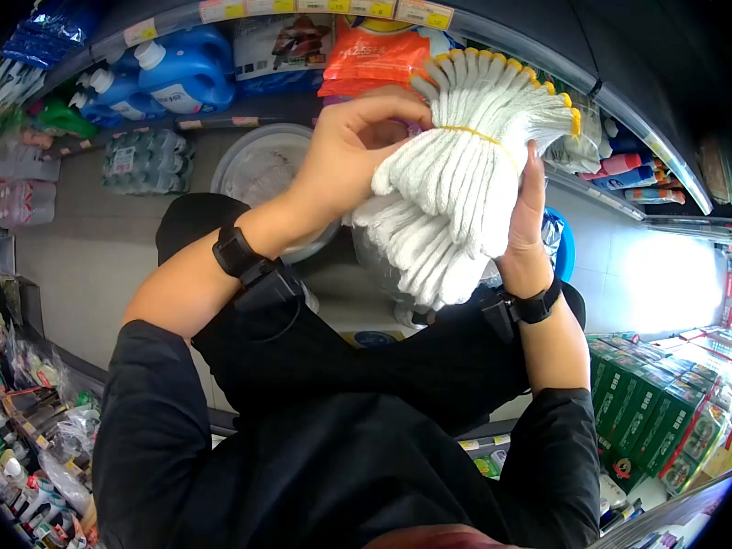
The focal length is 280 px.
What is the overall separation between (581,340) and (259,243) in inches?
15.80

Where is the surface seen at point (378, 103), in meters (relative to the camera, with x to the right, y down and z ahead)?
(0.010, -0.126, 0.179)

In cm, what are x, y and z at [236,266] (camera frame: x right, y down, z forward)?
(-12.1, -0.7, 24.3)

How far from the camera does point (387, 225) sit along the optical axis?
22.8cm

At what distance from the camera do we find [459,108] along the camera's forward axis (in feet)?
0.55

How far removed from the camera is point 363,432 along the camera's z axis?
0.27 m

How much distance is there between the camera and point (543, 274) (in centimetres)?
26.6

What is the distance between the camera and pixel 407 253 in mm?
204

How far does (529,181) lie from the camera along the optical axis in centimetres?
20.2

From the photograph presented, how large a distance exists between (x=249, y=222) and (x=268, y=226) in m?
0.02

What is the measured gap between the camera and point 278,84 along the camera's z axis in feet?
1.82

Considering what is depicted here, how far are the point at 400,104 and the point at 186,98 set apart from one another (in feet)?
1.93

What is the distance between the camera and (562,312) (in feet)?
0.91

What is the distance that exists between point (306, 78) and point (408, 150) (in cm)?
54.7

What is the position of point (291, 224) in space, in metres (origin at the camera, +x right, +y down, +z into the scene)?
(-0.063, -0.042, 0.227)

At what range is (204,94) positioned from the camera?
0.49m

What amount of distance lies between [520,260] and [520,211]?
0.06 meters
